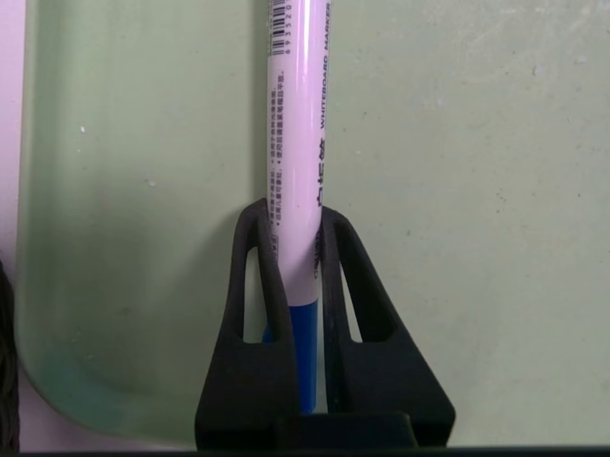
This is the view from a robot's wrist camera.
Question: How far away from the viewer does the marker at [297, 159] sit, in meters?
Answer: 0.104 m

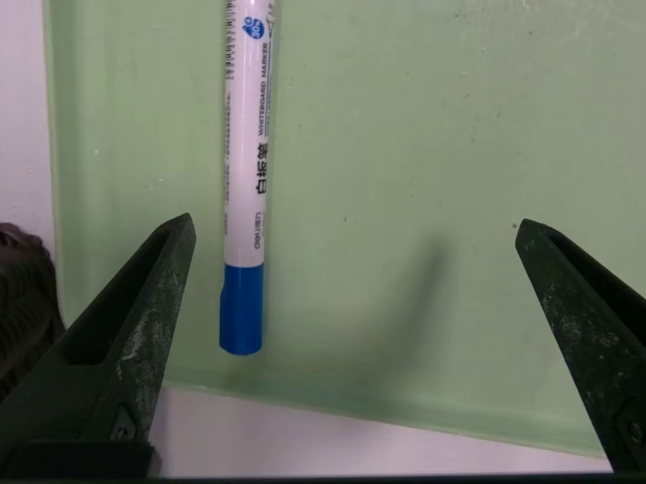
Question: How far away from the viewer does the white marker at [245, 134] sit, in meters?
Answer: 0.152 m

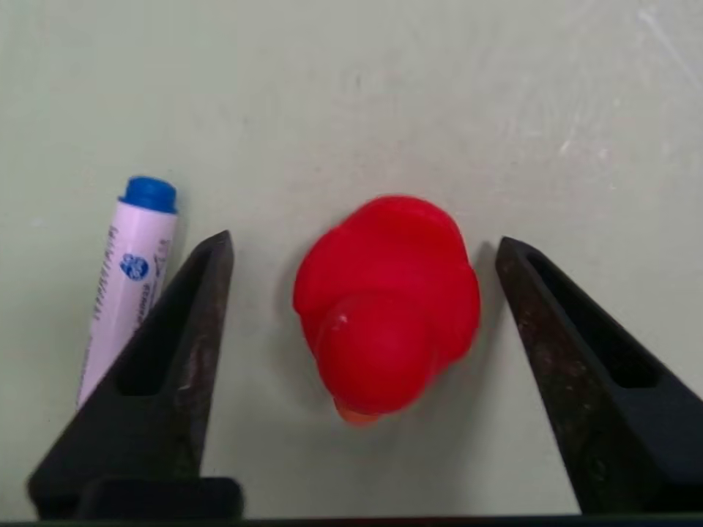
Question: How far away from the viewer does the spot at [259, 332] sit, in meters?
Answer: 0.136 m

